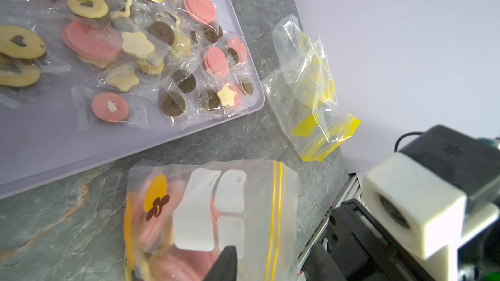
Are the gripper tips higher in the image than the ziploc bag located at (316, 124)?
no
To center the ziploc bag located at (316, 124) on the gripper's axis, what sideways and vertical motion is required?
9.6 cm right and 4.4 cm down
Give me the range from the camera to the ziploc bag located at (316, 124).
approximately 38.5 cm
